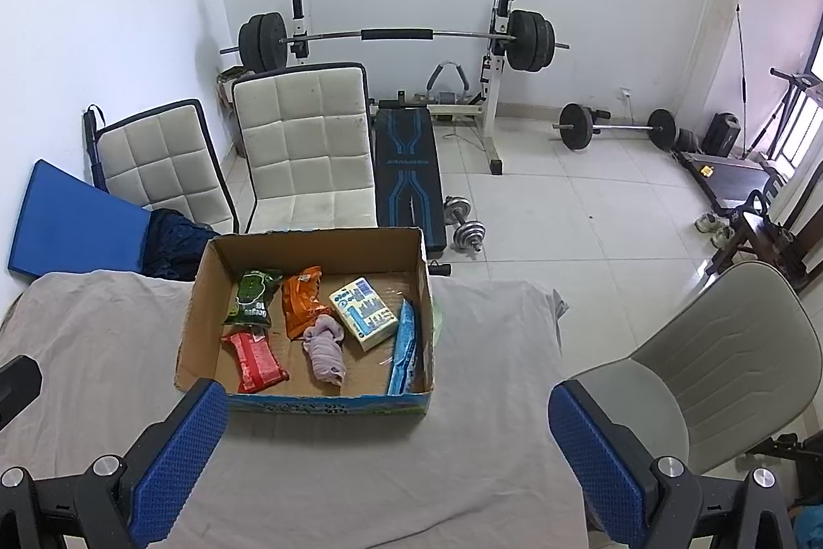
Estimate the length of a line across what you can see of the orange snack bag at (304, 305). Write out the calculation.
True span ≈ 8.2 cm
Edges: (296, 274), (310, 325)
Span in the image = √((310 − 296)² + (325 − 274)²) = 53 px
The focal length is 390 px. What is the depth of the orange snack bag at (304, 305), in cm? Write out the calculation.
Depth = focal length × true span / span in the image = 390 × 8.2 / 53 = 60.3 cm
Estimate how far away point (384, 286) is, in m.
0.638
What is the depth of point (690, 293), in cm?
145.7
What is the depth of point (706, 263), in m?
1.561
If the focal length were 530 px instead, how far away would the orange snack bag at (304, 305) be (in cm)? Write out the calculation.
Depth = focal length × true span / span in the image = 530 × 8.2 / 53 = 82.0 cm
